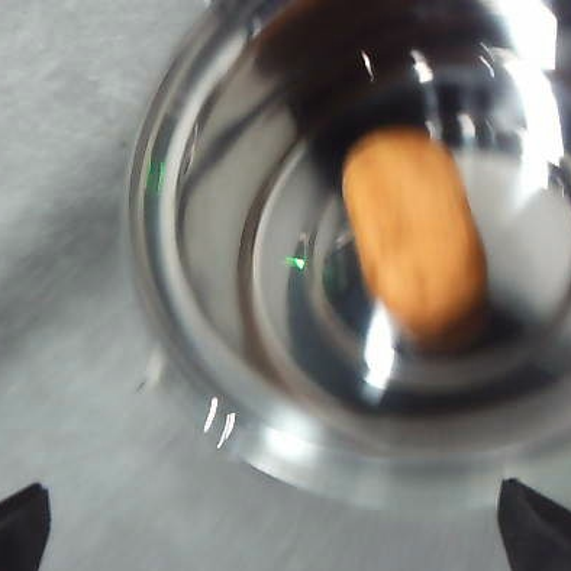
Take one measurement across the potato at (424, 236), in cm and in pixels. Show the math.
Actual size ≈ 4.9 cm
Endpoints: (358, 255), (475, 222)
Apparent size = √((475 − 358)² + (255 − 222)²) = 122 px
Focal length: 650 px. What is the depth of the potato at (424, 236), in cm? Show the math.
Depth = focal length × actual size ÷ apparent size = 650 × 4.9 ÷ 122 = 26.1 cm
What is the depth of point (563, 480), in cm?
20.7
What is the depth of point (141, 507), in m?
0.384
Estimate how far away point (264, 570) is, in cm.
34.9
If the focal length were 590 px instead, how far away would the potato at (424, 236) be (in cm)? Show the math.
Depth = focal length × actual size ÷ apparent size = 590 × 4.9 ÷ 122 = 23.7 cm
